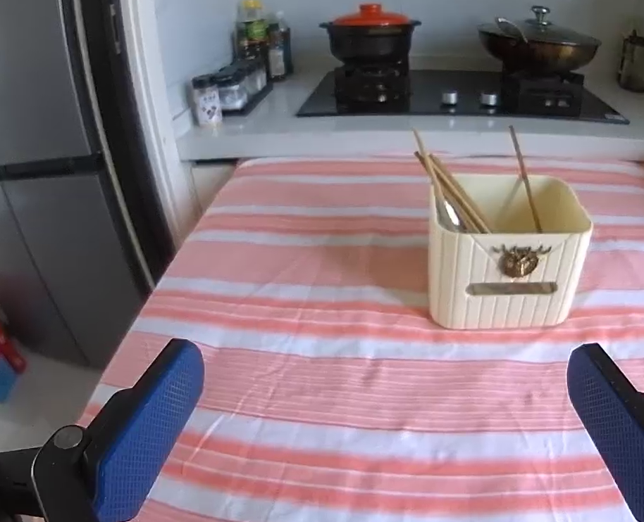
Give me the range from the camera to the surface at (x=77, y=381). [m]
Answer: That's 1.390 metres.
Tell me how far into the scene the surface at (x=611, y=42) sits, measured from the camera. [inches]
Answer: 40.1 inches or so.
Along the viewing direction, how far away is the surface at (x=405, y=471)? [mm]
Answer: Somewhere near 328 millimetres.
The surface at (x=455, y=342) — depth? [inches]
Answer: Roughly 17.1 inches.
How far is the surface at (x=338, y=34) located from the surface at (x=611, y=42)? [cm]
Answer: roughly 89.2 centimetres
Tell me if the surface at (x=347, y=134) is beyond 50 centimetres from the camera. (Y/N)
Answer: Y
